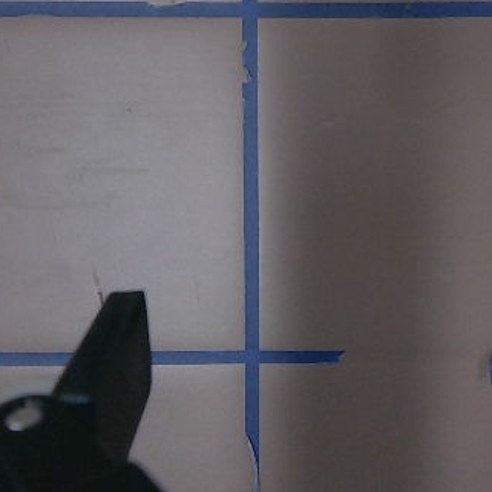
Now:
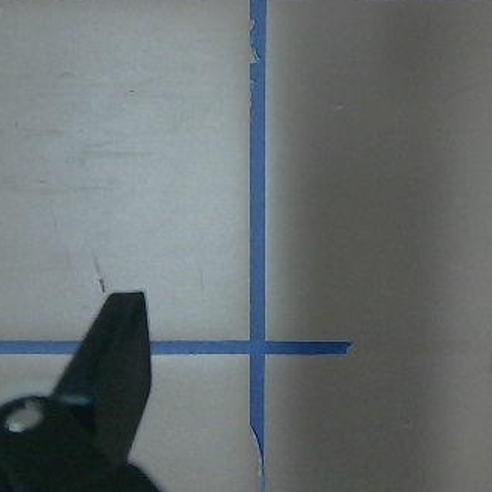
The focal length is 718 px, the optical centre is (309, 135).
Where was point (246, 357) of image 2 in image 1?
[240, 367]
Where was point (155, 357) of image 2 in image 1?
[153, 365]
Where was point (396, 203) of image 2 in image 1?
[384, 215]
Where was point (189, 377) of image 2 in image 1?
[185, 387]
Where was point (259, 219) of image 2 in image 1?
[252, 233]
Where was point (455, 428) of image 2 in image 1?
[444, 434]
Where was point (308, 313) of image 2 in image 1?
[301, 323]
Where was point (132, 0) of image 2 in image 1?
[129, 23]
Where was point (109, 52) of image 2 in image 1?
[107, 73]
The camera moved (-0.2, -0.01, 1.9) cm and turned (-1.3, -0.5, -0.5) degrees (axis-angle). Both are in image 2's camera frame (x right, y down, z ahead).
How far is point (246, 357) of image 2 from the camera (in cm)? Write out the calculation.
Match in image 1: (240, 367)
Lens distortion: small
Corrected for the turn = (240, 367) rotated by (1.3, 0.5, 0.5) degrees = (245, 348)
Shift in y = 348 - 357 = -9 px, too small to triangulate
Depth by eye ~ 48.6 cm
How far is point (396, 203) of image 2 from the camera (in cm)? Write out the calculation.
Match in image 1: (384, 215)
Lens distortion: small
Corrected for the turn = (384, 215) rotated by (1.3, 0.5, 0.5) degrees = (390, 199)
Shift in x = 390 - 396 = -6 px, too small to triangulate
Depth by eye ~ 46.5 cm
